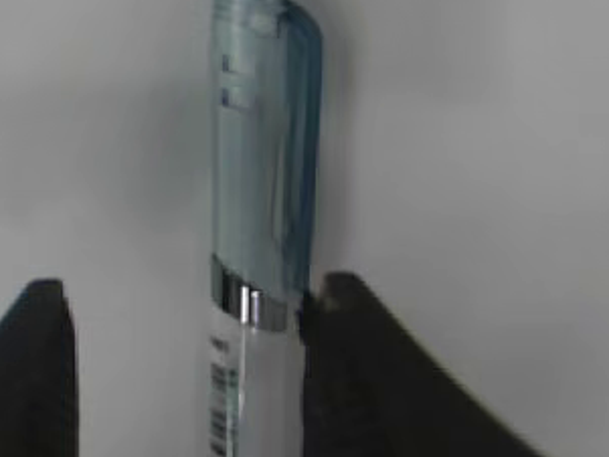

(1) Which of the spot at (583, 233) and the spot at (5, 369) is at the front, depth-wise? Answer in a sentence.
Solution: It looks like the spot at (5, 369) is nearer.
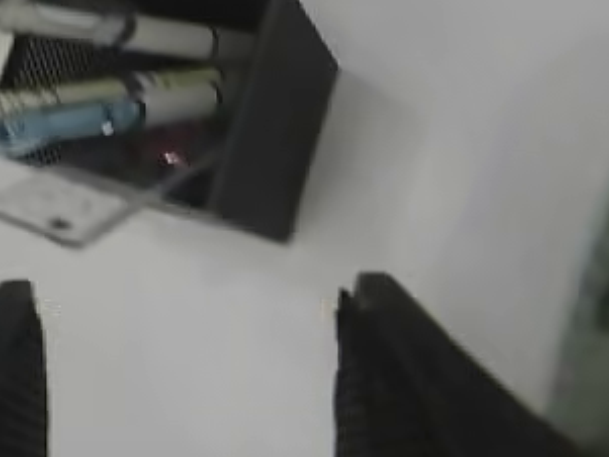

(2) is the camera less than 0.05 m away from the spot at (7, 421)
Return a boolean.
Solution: False
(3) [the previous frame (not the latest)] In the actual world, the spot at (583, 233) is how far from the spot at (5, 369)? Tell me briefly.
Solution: Straight line: 0.095 m.
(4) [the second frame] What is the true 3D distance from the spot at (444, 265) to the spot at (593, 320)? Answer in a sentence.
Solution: It comes to 0.050 m.
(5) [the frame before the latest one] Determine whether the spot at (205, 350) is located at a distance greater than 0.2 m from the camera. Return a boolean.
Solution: False
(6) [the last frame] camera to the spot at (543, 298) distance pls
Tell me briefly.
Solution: Estimated at 0.347 m.
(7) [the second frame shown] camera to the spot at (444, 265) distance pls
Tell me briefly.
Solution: Approximately 0.353 m.
